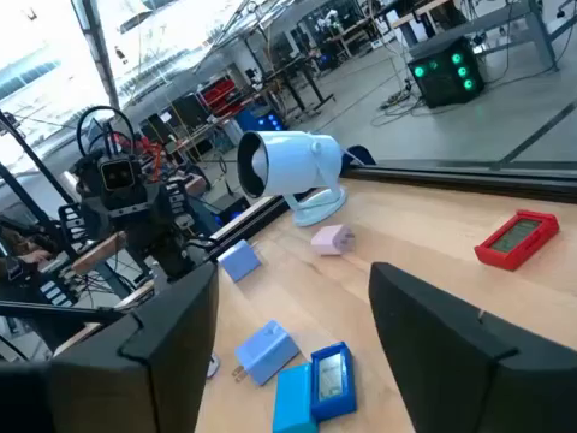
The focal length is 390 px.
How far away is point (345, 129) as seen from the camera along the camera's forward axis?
188.26 inches

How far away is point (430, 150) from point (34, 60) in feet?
13.51

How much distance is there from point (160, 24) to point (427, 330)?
16.440ft

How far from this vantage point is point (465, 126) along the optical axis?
9.575ft

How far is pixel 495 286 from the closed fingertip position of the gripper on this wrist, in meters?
0.29

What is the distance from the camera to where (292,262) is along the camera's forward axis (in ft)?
1.91

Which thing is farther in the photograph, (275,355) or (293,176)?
(293,176)

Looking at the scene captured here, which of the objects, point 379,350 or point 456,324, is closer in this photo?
point 456,324

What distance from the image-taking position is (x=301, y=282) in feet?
1.71

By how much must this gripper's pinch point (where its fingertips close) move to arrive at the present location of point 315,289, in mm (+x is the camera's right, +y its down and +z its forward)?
(30, 71, 376)

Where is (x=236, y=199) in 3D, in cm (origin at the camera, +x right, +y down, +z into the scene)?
(-37.1, -12.3, 273.6)

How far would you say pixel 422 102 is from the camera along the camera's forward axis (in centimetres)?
389.7

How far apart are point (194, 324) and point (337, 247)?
1.469 ft

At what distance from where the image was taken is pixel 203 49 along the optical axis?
14.822 ft

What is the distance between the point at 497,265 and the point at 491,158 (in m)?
2.26

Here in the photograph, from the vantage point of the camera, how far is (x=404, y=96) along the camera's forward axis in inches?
169.19

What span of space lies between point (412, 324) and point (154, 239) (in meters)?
0.69

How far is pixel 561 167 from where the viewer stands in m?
1.90

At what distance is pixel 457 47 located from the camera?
10.627ft

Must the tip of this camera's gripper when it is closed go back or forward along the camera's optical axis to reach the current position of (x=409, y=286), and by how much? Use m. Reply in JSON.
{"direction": "back", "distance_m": 0.020}

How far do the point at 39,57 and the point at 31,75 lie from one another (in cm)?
21.2

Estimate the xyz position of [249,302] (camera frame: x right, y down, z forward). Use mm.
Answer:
(-56, 121, 548)

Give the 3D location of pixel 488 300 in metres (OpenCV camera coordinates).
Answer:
(0.163, 0.068, 0.330)

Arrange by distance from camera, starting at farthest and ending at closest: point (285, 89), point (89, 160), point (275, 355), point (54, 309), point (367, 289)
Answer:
point (285, 89)
point (54, 309)
point (89, 160)
point (367, 289)
point (275, 355)

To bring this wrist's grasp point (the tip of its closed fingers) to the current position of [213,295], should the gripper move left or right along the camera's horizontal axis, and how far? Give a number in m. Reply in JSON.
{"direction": "left", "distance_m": 0.021}

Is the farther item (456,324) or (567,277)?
(567,277)

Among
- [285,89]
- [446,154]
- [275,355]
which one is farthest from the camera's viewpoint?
[285,89]
